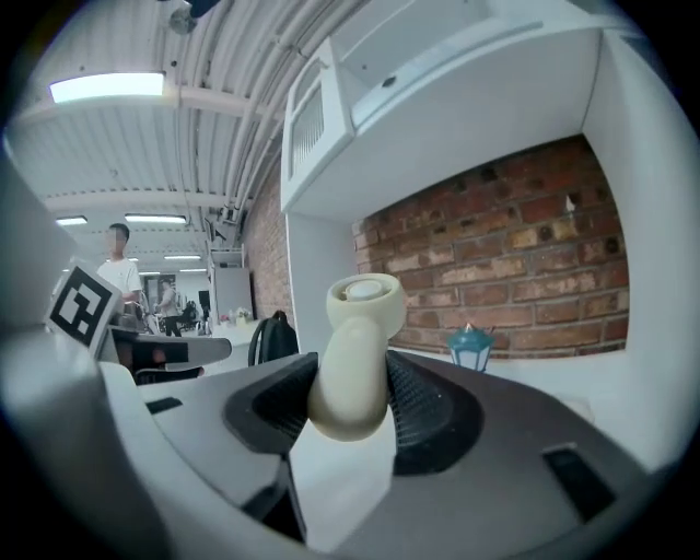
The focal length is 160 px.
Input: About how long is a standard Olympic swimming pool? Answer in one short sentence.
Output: An Olympic swimming pool is 50 metres long.
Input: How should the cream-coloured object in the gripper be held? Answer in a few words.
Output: Firmly, without squeezing too hard.
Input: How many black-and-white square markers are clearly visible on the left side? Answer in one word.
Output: One
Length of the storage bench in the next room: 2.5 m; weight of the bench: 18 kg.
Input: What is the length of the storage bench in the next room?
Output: The storage bench in the next room is 2.5 m long.
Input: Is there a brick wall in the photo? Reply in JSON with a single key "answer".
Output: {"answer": "yes"}
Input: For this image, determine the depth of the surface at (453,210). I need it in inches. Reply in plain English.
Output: Somewhere near 15.7 inches.
